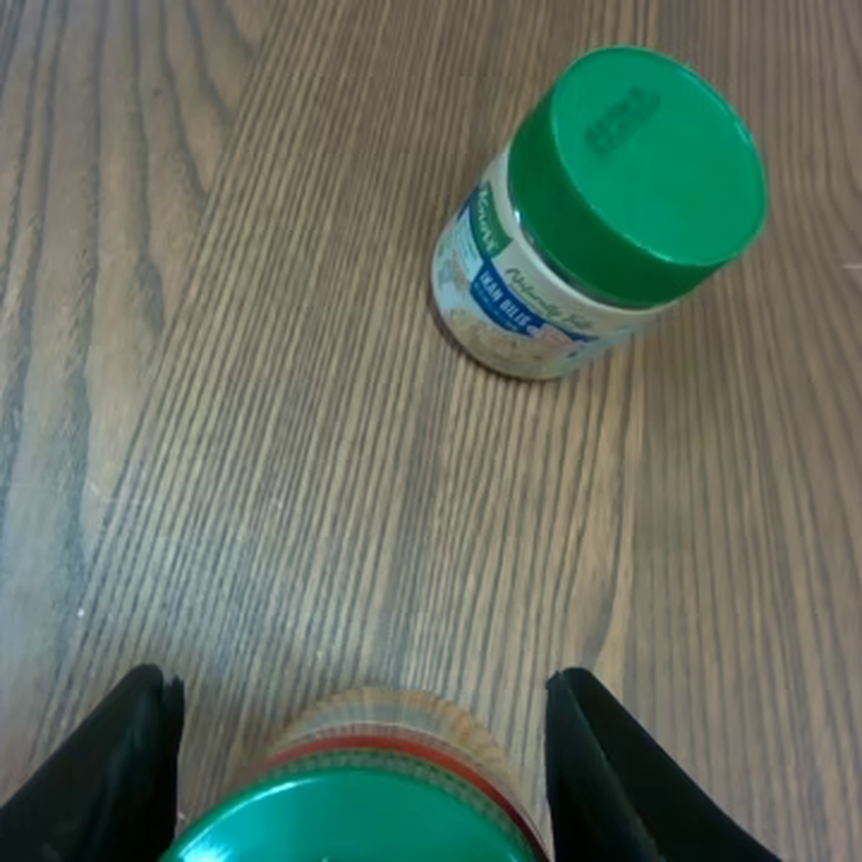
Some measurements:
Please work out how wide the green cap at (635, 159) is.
about 6.1 centimeters
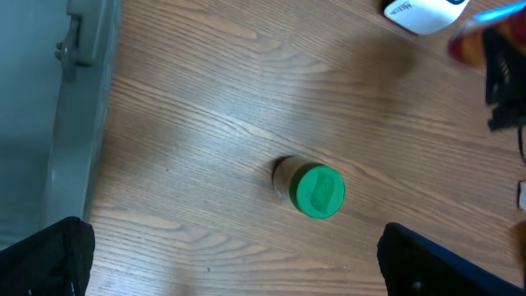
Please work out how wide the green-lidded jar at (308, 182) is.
about 5.9 centimeters
